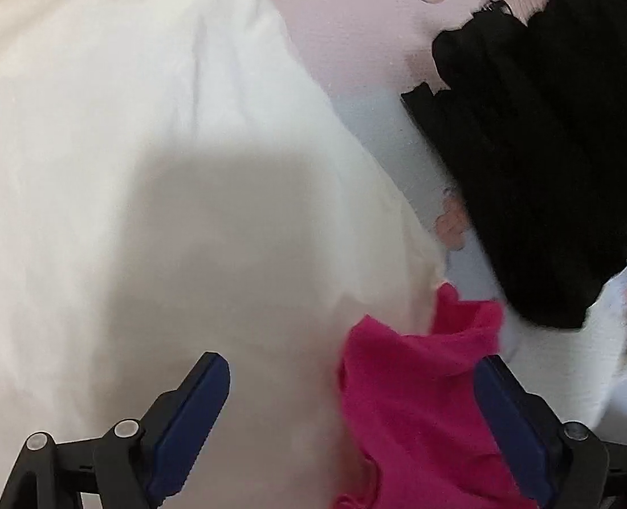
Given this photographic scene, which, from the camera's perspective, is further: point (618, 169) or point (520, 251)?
point (520, 251)

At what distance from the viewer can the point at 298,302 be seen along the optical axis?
17.4 centimetres

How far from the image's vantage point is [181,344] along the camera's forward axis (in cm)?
14.5

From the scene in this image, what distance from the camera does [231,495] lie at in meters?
0.124

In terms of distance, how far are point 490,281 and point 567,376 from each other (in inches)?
4.96

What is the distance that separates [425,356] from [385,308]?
47mm

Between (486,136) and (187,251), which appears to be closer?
(187,251)

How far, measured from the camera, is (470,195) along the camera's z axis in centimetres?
23.5

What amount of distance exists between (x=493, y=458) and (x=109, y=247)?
223 mm

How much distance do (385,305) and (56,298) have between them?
0.564 ft

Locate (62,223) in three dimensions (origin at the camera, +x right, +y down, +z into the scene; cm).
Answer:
(-12.4, -1.5, 14.0)

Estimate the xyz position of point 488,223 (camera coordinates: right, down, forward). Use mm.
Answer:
(126, -23, 232)

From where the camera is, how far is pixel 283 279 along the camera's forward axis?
6.91 inches

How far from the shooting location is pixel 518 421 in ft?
0.215

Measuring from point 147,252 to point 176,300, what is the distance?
1.06 inches

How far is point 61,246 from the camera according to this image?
136mm

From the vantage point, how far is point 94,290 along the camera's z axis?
0.137m

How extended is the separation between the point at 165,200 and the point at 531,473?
7.17 inches

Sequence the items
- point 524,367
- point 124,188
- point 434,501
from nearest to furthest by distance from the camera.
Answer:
1. point 434,501
2. point 124,188
3. point 524,367

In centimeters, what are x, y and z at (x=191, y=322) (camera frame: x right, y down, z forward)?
(-5.6, 3.0, 15.0)

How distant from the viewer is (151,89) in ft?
0.596

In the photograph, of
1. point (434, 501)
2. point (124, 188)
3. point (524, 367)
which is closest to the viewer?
point (434, 501)

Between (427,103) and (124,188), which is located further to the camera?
(427,103)
